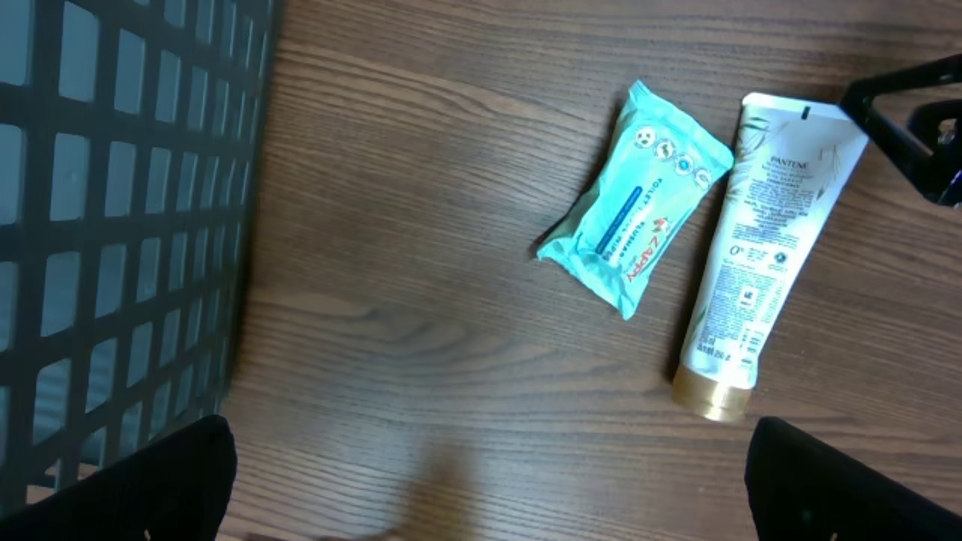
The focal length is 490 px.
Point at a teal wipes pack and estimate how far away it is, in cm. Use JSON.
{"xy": [669, 160], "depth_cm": 30.3}
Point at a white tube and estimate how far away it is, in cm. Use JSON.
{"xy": [803, 142], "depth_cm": 31.1}
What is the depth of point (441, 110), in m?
0.328
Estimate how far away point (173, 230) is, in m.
0.214
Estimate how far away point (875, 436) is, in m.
0.364
